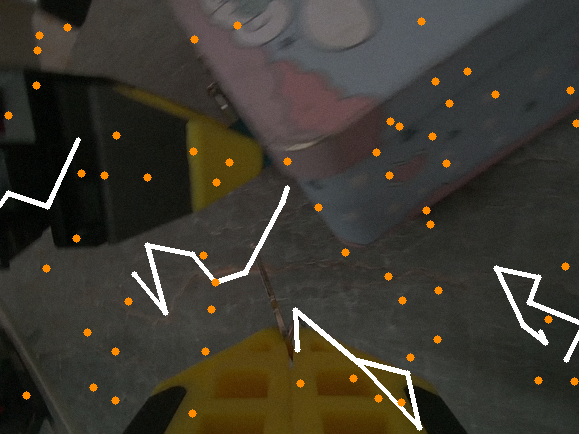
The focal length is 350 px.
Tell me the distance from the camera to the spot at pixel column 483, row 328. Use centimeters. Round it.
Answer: 14cm
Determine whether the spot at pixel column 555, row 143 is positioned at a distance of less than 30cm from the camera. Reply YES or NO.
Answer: YES
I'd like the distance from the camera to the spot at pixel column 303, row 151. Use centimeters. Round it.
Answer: 9cm
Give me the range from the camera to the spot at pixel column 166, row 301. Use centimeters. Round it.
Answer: 27cm
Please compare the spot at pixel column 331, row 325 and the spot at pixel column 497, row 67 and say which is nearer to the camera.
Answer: the spot at pixel column 497, row 67
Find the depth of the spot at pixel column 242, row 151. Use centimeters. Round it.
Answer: 15cm
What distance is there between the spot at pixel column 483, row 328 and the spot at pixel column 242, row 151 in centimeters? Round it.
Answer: 12cm
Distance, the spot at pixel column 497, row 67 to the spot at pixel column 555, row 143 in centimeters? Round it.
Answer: 8cm
